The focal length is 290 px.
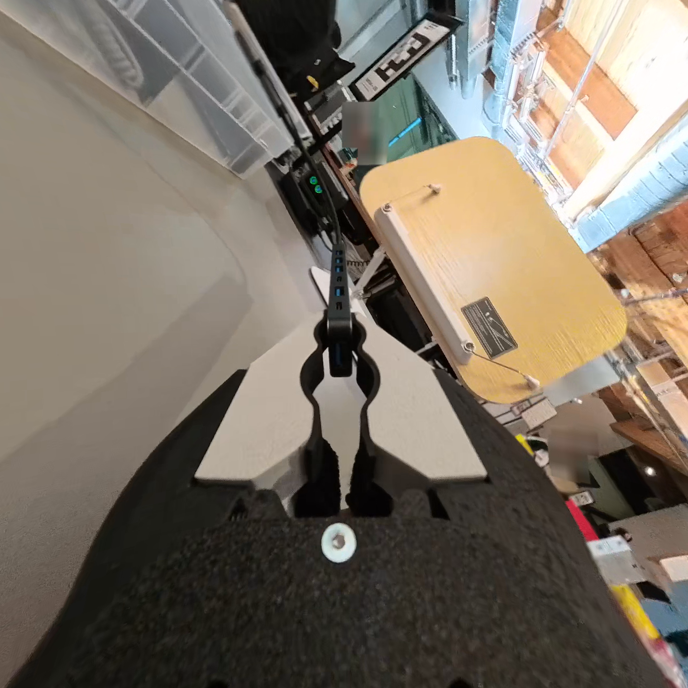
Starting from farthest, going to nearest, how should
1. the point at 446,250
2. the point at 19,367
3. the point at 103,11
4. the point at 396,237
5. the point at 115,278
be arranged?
the point at 446,250
the point at 396,237
the point at 103,11
the point at 115,278
the point at 19,367

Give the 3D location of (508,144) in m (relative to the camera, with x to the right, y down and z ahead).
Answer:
(2.474, -2.996, 4.336)

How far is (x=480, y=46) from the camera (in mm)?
3865

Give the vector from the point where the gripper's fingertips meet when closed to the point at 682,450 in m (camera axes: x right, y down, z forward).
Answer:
(5.313, 1.683, 4.378)

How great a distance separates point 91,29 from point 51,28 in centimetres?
2.2

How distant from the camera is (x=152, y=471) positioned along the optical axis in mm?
65

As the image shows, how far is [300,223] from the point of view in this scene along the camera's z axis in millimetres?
515

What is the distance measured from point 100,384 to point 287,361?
83 mm

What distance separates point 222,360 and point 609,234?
4.19 meters

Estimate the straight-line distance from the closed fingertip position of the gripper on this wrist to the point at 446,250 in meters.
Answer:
0.27

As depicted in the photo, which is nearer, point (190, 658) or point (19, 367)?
point (190, 658)

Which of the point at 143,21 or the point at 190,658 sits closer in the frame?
the point at 190,658

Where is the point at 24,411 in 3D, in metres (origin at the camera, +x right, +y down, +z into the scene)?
(-0.106, 0.022, 0.095)

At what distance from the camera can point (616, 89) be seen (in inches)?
121.33

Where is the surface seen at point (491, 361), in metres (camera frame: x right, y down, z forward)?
(0.164, 0.019, 0.321)

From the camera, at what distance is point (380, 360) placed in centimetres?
9.9

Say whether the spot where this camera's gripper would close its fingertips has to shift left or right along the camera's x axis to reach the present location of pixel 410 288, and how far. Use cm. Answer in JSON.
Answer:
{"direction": "right", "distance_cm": 8.2}

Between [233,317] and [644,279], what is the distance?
570.8 cm

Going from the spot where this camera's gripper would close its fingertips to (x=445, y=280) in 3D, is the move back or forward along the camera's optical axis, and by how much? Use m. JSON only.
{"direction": "forward", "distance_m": 0.200}

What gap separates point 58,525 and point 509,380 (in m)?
0.36

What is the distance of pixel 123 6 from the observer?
0.19m

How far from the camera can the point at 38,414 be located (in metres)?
0.10

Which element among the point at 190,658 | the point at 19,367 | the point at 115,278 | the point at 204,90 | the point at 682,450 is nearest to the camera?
the point at 190,658

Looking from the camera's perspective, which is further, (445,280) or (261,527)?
(445,280)

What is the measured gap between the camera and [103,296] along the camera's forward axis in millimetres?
138

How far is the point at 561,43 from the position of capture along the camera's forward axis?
3.26m

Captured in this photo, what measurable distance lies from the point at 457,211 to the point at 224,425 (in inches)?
15.91
